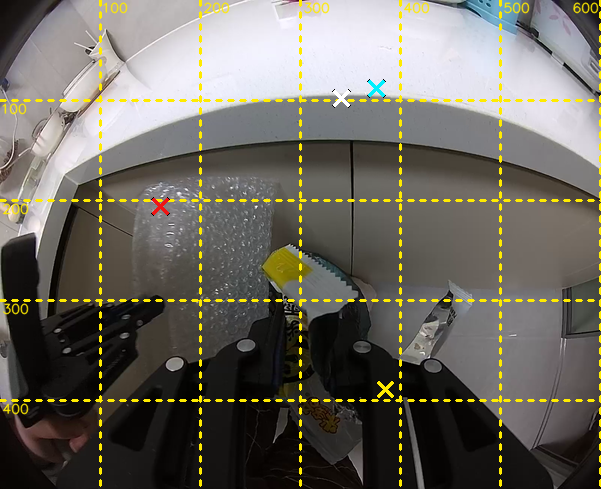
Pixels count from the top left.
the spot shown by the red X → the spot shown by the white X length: 0.191 m
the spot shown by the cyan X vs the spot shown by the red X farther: the spot shown by the red X
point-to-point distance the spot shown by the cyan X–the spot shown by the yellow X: 0.136 m
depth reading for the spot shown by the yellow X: 0.055 m
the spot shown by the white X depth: 0.107 m
